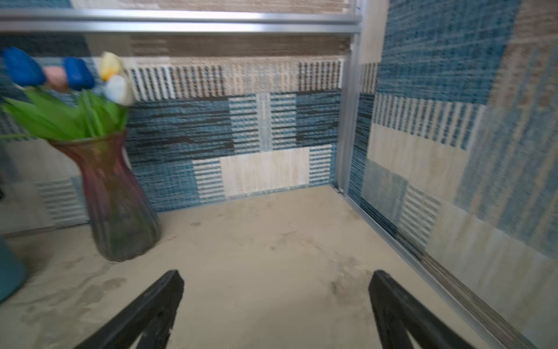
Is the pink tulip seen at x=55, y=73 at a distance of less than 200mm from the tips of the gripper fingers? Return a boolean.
false
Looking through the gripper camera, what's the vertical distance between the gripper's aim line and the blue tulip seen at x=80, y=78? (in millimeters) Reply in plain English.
Viewed through the wrist-mounted camera, the blue tulip seen at x=80, y=78 is displaced vertically from the gripper's boresight by 73mm up.
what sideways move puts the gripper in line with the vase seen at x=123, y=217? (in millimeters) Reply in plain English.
I need to move sideways to line up with the vase seen at x=123, y=217, and the move is 264mm to the left.
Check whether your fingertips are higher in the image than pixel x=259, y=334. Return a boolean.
True.
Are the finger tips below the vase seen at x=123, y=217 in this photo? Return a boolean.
True.
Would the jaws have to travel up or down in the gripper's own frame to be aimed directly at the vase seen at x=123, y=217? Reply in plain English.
For pointing at the vase seen at x=123, y=217, the required vertical shift in the gripper frame is down.
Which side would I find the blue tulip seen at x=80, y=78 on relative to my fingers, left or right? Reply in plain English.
In the photo, the blue tulip seen at x=80, y=78 is found to the left of the gripper.
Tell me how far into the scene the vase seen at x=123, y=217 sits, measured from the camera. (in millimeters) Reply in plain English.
Along the camera's viewing axis, the vase seen at x=123, y=217 is 343mm out.
